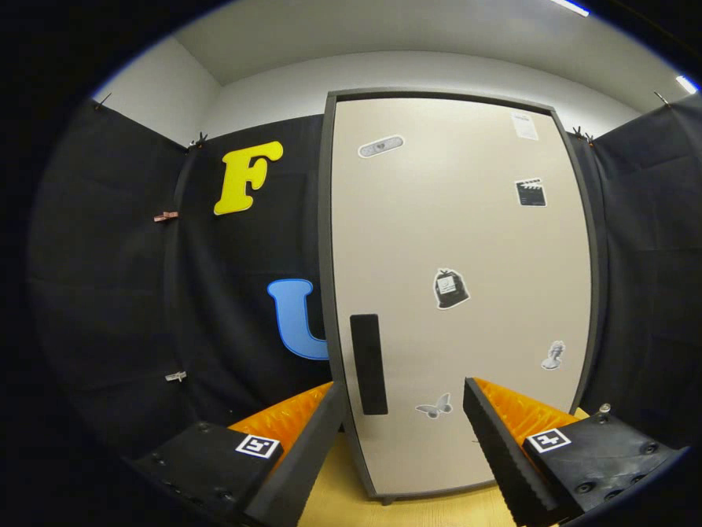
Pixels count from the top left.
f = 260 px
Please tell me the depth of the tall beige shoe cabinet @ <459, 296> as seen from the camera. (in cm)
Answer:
About 28.6 centimetres.
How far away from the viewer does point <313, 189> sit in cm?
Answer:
About 90.9 centimetres.
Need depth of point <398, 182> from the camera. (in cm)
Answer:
About 31.0 centimetres.
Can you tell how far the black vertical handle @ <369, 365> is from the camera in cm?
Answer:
About 30.2 centimetres.
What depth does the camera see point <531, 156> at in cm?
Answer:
About 27.5 centimetres.
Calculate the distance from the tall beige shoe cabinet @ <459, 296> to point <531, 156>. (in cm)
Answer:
About 26.1 centimetres.
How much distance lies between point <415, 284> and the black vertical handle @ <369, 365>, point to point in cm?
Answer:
About 13.2 centimetres.
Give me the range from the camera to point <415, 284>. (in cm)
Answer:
About 29.8 centimetres.
